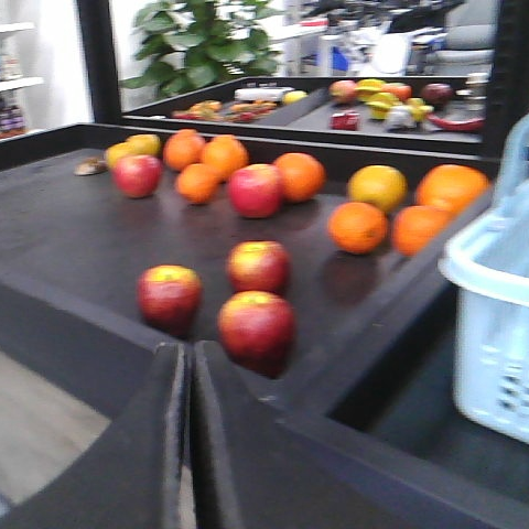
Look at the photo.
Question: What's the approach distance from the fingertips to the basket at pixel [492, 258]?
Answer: Around 31.3 centimeters forward.

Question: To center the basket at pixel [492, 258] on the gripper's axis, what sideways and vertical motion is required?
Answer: Shift 25.4 centimeters right and 9.9 centimeters down.

